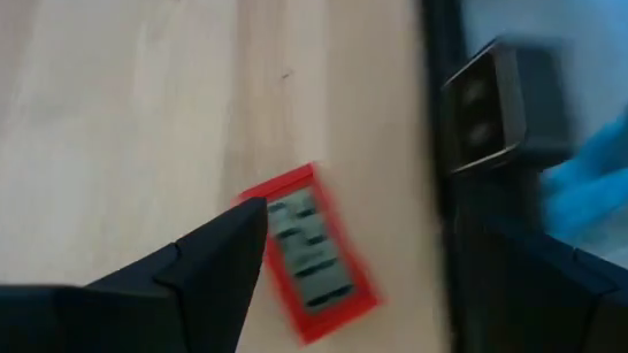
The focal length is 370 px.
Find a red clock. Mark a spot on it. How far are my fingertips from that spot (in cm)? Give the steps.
Where the fingertips would meet: at (360, 214), depth: about 11.0 cm
Red clock: at (313, 261), depth: about 14.5 cm
Forward = object depth - fingertip depth = 14.5 - 11.0 = 3.5 cm
Right of the fingertips: about -1.5 cm
Down from the fingertips: about 2.4 cm
Total distance = sqrt(forward^2 + right^2 + down^2) = sqrt(3.5^2 + (-1.5)^2 + 2.4^2) = 4.5 cm
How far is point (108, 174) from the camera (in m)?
0.16
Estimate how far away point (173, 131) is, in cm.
16.5
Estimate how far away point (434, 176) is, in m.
0.17
